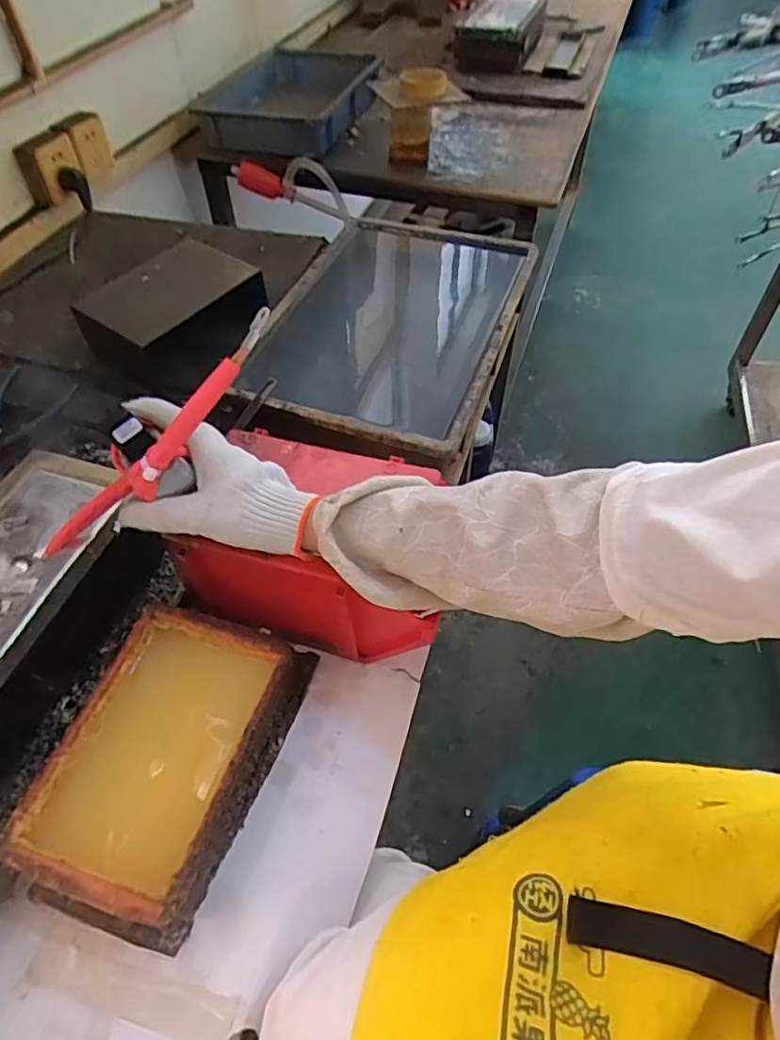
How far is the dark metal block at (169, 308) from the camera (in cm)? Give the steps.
Edge pixels: (109, 368), (228, 253)
Actual size ≈ 22.2 cm
Apparent size = √((228 − 109)² + (368 − 253)²) = 165 px
Focal length ≈ 610 px
Depth = focal length × actual size / apparent size = 610 × 22.2 / 165 = 82.1 cm
